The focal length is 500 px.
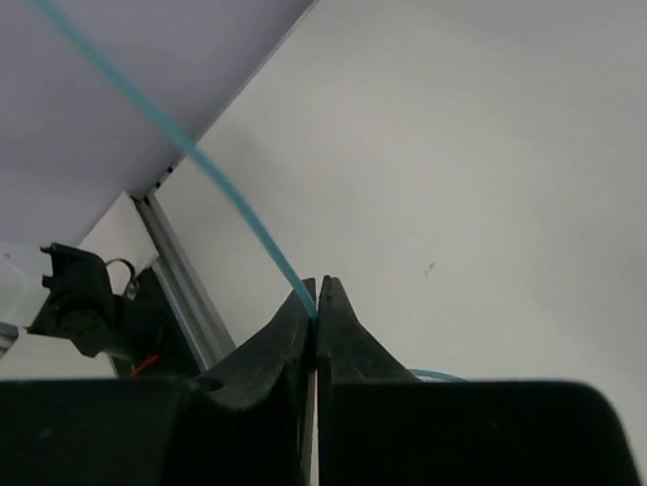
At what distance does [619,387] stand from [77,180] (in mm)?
717

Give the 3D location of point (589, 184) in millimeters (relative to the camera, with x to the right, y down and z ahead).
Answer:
(196, -43, 357)

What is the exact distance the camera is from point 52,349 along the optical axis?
2.342ft

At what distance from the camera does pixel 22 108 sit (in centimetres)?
64.8

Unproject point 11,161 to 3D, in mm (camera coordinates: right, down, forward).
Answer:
(-423, -110, 678)

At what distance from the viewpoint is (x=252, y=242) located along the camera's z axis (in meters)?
0.555

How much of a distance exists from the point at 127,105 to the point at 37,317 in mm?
360

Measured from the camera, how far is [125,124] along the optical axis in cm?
72.0

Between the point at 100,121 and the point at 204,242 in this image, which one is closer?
the point at 204,242

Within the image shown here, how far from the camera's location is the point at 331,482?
30 mm

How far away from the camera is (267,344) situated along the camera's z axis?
0.095 m

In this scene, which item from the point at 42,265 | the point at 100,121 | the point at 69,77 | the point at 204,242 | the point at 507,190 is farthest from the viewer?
the point at 100,121

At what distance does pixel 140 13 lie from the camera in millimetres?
650

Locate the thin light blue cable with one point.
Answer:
[184,146]

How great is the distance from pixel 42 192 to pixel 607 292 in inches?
28.29

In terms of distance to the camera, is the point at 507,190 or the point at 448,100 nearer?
the point at 507,190

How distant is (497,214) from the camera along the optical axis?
39.1 centimetres

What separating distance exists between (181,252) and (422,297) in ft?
1.131
